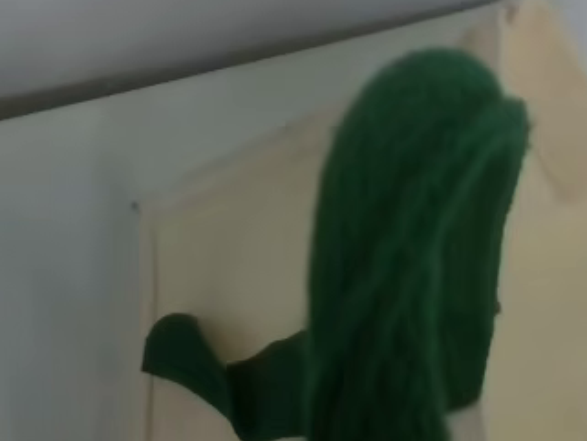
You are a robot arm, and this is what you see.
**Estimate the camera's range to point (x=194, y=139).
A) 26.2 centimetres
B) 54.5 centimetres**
B

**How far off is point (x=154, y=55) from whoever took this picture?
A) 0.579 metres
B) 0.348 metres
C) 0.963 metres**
A

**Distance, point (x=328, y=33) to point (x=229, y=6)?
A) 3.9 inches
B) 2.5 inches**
B

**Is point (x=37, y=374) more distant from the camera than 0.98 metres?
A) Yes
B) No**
B

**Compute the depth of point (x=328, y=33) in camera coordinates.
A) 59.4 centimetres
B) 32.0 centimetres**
A

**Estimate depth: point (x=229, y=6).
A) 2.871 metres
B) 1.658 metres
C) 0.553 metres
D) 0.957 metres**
C

